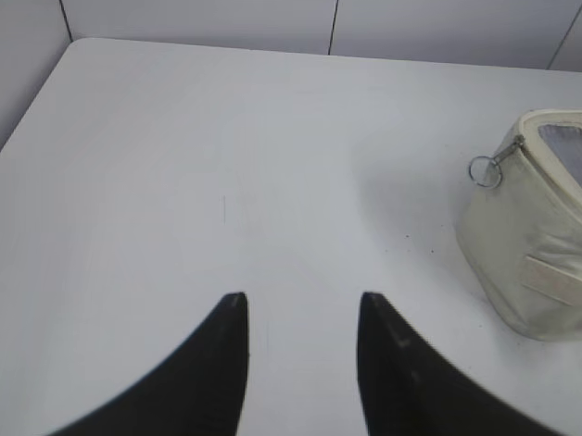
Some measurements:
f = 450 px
Is point (404, 375) further away from the camera than point (39, 343)? no
Point (70, 361) further away than point (32, 91)? no
Please tell me the depth of point (555, 169) as seen from the camera. 33.5 cm
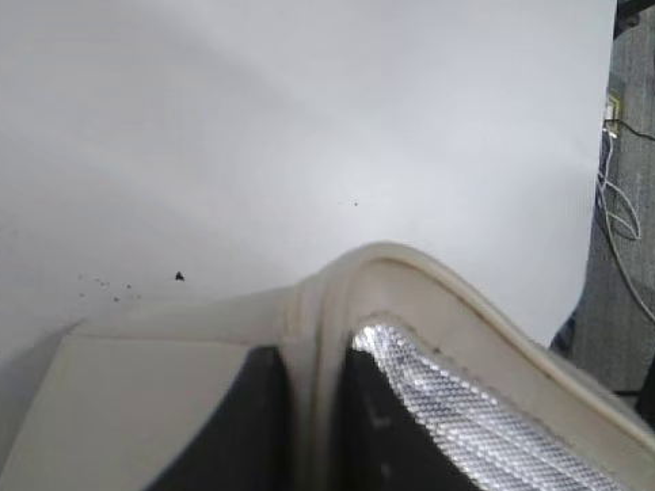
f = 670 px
Is point (408, 177) further away from the camera than point (34, 357)? yes
Point (240, 438) further away than point (467, 177)? no
Please tell me the depth of point (67, 151) as seen from the camera. 23.6 cm
